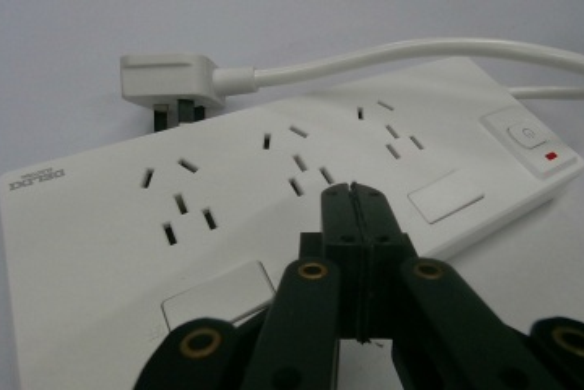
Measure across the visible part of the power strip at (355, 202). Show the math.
Physical size ≈ 20.9 cm
Edge pixels: (11, 295), (566, 146)
Size in the image = √((566 − 11)² + (295 − 146)²) = 575 px
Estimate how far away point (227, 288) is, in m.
0.10
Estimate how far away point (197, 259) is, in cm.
10.5
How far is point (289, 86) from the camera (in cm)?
19.1
